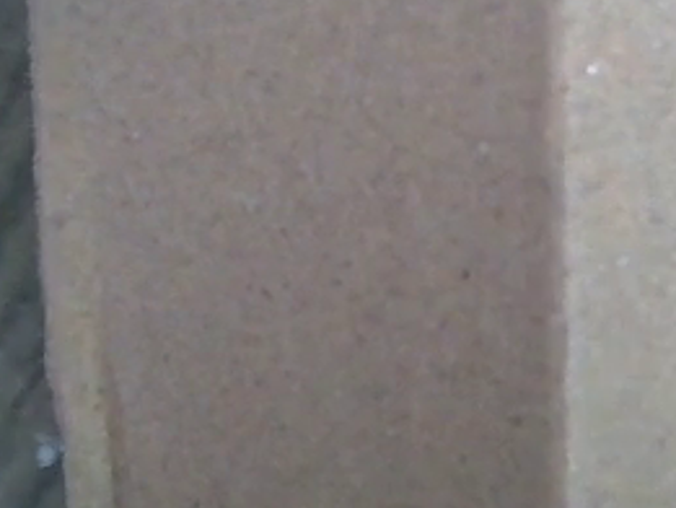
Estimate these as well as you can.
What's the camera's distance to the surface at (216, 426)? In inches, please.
2.1 inches
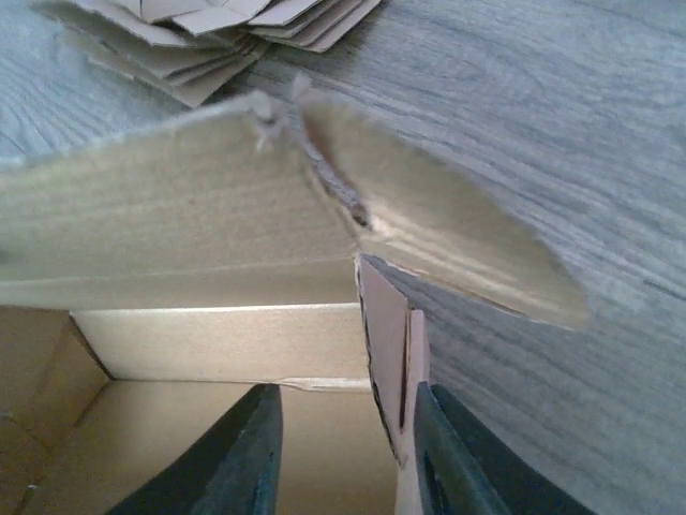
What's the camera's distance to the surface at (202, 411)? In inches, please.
8.2 inches
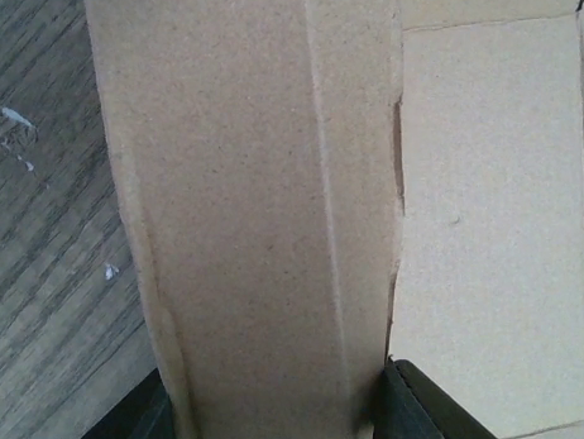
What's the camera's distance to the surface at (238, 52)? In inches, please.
2.7 inches
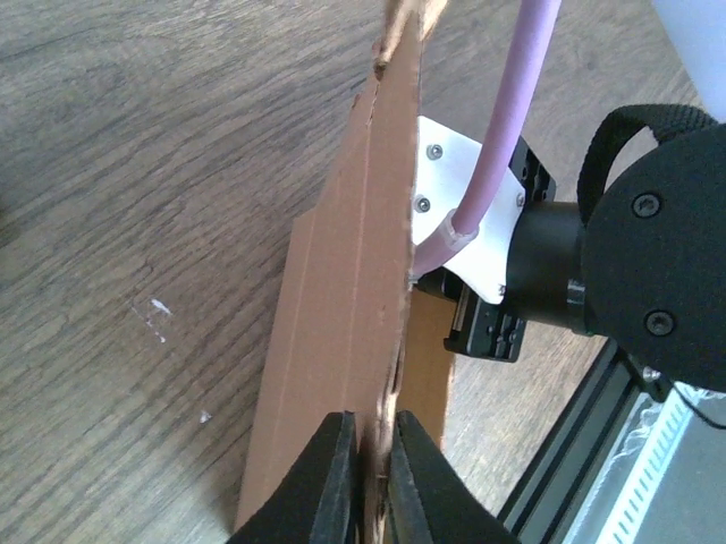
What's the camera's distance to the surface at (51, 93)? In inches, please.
8.8 inches
